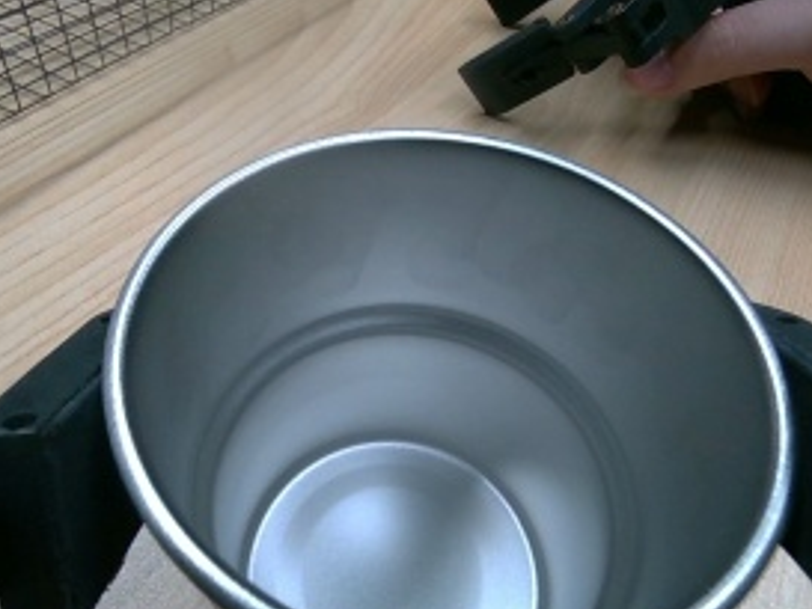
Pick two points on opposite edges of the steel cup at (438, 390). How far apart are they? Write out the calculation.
Actual size ≈ 6.8 cm
Edge pixels: (102, 390), (786, 390)
Size in the image = 786 - 102 = 684 px
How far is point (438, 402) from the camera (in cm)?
13.1
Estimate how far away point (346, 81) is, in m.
0.275
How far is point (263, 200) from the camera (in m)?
0.086
